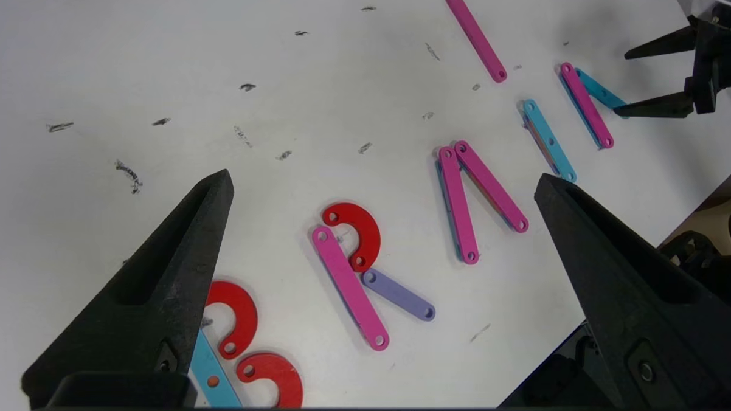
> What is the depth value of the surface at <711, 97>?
It's roughly 44.8 centimetres from the lens.
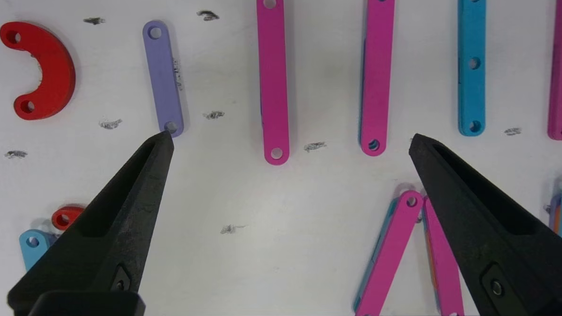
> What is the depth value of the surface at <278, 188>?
It's roughly 26.0 centimetres from the lens.
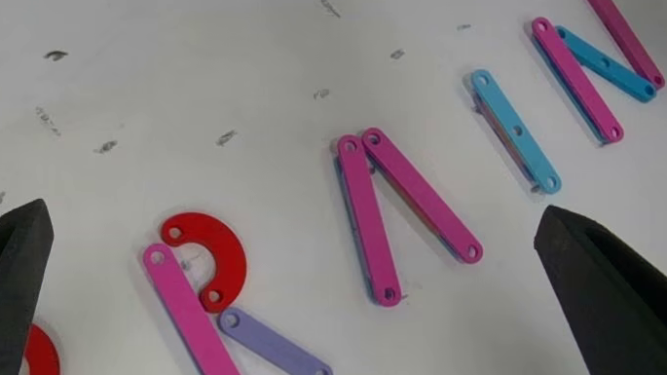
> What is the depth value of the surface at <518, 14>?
It's roughly 61.5 centimetres from the lens.
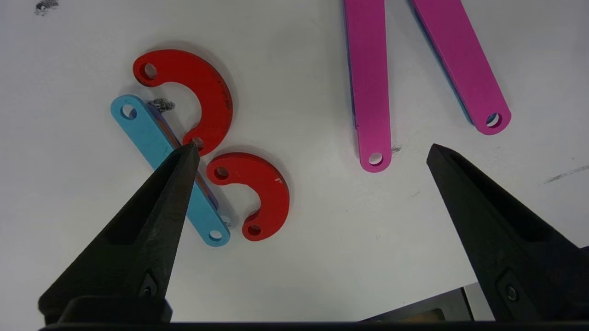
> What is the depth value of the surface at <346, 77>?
It's roughly 18.0 centimetres from the lens.
